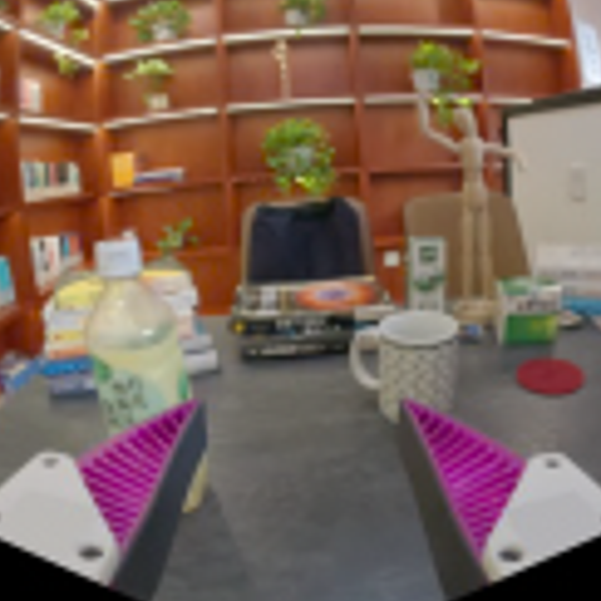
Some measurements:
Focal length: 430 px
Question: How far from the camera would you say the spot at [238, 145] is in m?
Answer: 2.46 meters

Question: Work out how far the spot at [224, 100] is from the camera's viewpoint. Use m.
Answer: 2.28 meters

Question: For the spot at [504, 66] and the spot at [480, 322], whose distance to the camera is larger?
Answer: the spot at [504, 66]

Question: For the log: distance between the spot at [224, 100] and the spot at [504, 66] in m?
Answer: 1.81 meters

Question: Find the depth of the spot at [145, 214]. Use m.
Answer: 2.62 meters

